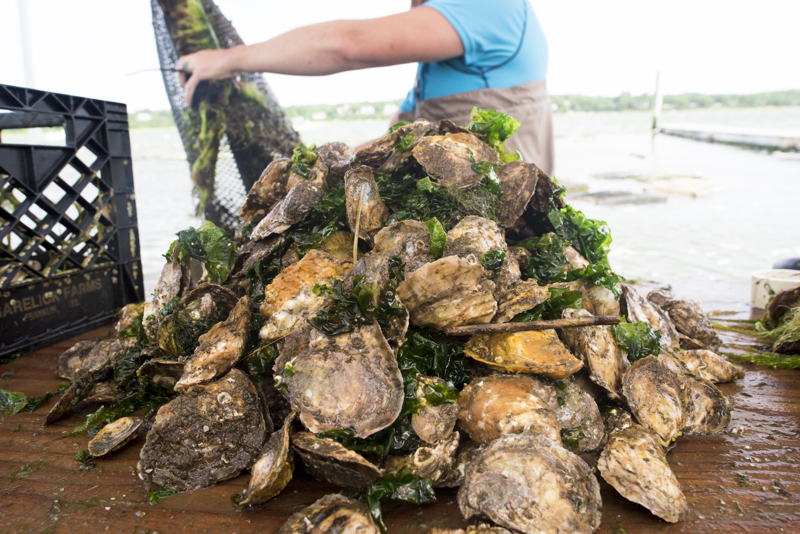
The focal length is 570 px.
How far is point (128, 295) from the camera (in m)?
0.738
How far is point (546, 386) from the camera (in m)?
0.377
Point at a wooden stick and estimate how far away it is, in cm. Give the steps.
Position in the image: (528, 326)
Opposite edges: (445, 331), (617, 320)
Apparent size = √((617 − 445)² + (331 − 320)²) = 172 px
Actual size ≈ 11.7 cm
Distance = focal length × actual size ÷ apparent size = 570 × 11.7 ÷ 172 = 38.8 cm
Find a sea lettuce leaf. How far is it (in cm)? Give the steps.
Position in the image: (207, 249)
Opposite edges: (178, 232), (233, 265)
Apparent size = √((233 − 178)² + (265 − 232)²) = 64 px
Actual size ≈ 5.6 cm
Distance = focal length × actual size ÷ apparent size = 570 × 5.6 ÷ 64 = 49.9 cm
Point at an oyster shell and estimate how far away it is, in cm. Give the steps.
Position in the image: (341, 379)
Opposite edges: (277, 360), (401, 400)
Apparent size = √((401 − 277)² + (400 − 360)²) = 130 px
Actual size ≈ 8.1 cm
Distance = focal length × actual size ÷ apparent size = 570 × 8.1 ÷ 130 = 35.5 cm
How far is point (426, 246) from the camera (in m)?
0.418
